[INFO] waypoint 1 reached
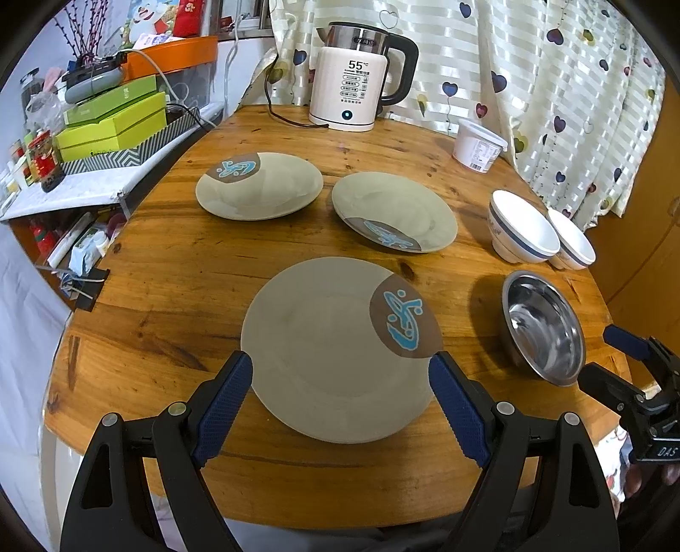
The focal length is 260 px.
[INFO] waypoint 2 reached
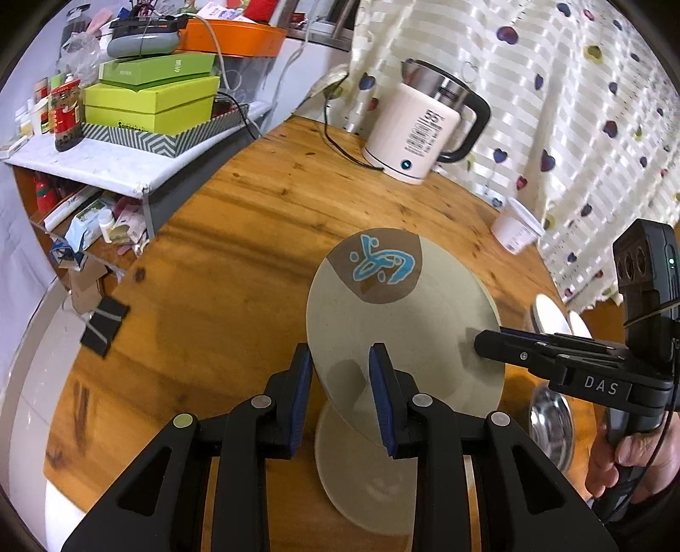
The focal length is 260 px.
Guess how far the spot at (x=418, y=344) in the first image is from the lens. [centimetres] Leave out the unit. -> 19.2
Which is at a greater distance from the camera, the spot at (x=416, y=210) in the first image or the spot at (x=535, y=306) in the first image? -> spot at (x=416, y=210) in the first image
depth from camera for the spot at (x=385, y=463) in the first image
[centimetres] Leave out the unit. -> 14.2
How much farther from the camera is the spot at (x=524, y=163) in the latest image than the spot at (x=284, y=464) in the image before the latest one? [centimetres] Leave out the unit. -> 42.0
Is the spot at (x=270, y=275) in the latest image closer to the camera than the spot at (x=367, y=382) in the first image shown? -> no
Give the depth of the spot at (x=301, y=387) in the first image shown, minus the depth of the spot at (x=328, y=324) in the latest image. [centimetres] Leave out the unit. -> 3.4
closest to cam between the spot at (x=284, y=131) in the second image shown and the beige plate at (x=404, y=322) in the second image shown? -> beige plate at (x=404, y=322) in the second image shown
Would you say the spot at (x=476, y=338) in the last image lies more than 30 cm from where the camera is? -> no
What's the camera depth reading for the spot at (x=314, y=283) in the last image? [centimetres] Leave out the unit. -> 13.3
